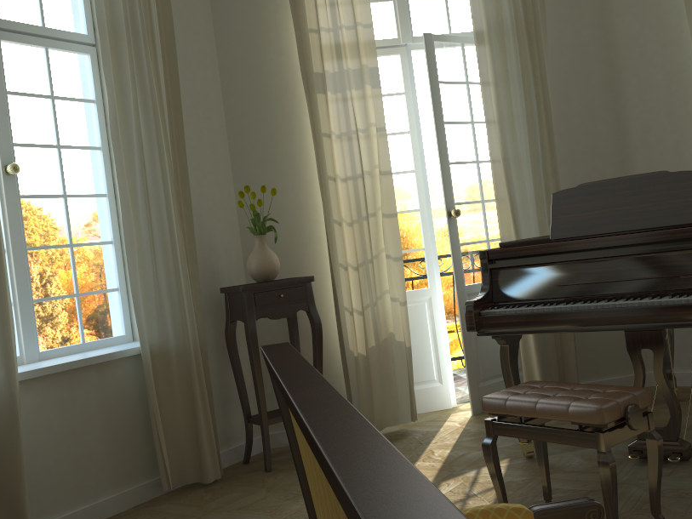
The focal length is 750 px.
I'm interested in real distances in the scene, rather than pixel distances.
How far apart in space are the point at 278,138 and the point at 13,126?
5.56 feet

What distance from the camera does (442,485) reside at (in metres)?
3.87

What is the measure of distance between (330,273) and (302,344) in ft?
1.72

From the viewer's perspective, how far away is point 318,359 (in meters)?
4.74

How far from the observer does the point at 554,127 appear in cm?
543

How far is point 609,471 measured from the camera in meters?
2.77

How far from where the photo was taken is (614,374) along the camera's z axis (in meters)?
5.48

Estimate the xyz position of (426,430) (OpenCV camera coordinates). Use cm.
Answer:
(53, 113, 502)

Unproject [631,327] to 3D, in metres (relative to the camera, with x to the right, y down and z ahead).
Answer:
(1.30, 0.31, 3.45)

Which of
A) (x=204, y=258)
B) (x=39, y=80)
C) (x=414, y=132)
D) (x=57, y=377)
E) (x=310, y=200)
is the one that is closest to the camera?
(x=57, y=377)

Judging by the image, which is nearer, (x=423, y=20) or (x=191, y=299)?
(x=191, y=299)

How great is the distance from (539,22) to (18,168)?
3496mm

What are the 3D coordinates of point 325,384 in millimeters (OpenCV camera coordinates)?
(-24, 145, 872)

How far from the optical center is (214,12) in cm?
504

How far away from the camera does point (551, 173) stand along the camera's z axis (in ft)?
17.0

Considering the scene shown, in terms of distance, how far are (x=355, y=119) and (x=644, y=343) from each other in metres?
2.29

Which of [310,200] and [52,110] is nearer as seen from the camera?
[52,110]

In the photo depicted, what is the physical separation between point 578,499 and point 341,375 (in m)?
3.71

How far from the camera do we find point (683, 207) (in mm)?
3569

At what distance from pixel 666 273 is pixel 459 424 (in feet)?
6.51

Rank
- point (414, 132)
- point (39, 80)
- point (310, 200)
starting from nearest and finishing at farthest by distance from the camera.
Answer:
point (39, 80)
point (310, 200)
point (414, 132)

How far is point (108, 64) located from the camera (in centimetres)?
409

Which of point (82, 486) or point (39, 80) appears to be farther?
point (39, 80)
